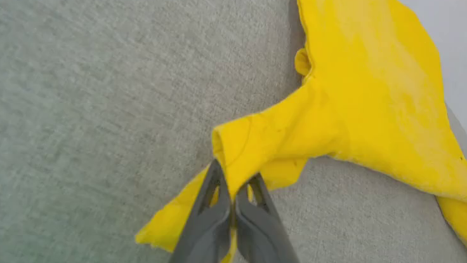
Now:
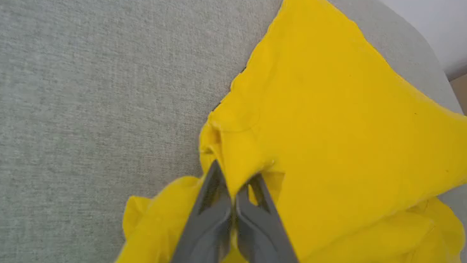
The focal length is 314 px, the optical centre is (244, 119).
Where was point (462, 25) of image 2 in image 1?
out of view
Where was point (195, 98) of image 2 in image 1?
[317, 183]
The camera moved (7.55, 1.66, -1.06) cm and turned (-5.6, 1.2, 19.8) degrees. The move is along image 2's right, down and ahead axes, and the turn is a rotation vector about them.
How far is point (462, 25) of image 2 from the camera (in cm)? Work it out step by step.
In image 1: out of view, so can't triangulate
Depth by eye ≈ 82.7 cm
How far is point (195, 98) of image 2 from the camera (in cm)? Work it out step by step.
In image 1: (317, 183)
Lens distortion: small
With the camera's turn undone = (317, 183) rotated by (5.6, -1.2, -19.8) degrees = (321, 125)
Disparity in x = 321 − 195 = 126 px
Pixels from centre = 321 − 244 = 77 px
Depth = (focal length × move right − pixels from centre × move ahead) / disparity = (314 × 7.55 − 77 × (-1.06)) / 126 = (2370.7 − (-81.62)) / 126 = 2452.32 / 126 = 19.5 cm
